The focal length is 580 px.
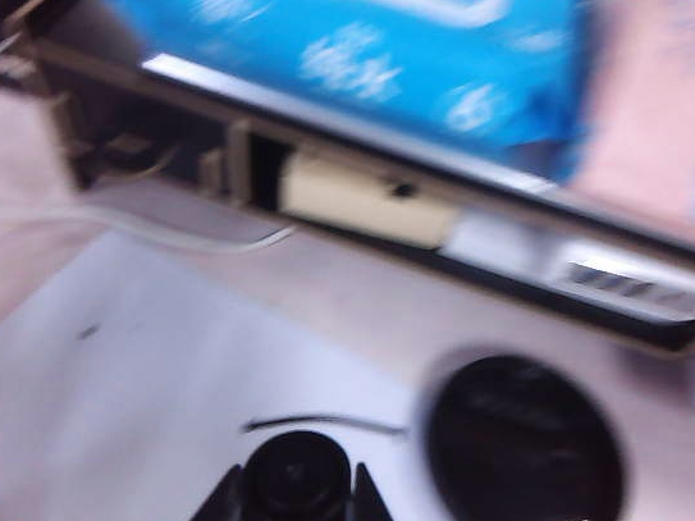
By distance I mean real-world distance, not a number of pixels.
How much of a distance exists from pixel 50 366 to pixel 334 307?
14.8 centimetres

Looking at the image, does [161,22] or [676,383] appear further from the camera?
[676,383]

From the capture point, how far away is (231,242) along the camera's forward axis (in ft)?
1.15

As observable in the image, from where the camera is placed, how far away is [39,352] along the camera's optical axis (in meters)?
0.30

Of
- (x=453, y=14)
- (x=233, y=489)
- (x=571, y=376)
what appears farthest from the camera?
(x=571, y=376)

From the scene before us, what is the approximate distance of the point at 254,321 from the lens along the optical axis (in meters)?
0.32

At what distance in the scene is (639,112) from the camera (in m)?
0.21

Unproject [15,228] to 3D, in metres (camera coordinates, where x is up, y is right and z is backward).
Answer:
(0.018, -0.189, -0.337)

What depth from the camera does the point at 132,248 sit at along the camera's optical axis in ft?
1.11

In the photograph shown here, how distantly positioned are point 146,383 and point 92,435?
0.03 meters

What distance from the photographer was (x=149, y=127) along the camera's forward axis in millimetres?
286

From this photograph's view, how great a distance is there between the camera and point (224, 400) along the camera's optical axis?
29.5 centimetres

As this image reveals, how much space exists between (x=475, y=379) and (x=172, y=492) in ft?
0.51

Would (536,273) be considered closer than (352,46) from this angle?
No

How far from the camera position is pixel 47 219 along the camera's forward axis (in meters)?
0.34

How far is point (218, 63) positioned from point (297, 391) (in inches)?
6.46

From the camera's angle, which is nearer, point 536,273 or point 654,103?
point 654,103

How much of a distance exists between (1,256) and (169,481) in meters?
0.16

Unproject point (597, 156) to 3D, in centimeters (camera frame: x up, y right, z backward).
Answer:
(3.8, 9.3, -21.4)

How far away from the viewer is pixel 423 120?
0.805 ft

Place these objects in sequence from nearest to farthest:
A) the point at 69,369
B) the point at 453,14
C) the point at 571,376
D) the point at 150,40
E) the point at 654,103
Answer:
1. the point at 654,103
2. the point at 453,14
3. the point at 150,40
4. the point at 69,369
5. the point at 571,376

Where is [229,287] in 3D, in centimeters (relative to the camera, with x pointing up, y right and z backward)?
(-1.5, -6.7, -33.3)

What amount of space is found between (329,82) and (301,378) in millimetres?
152
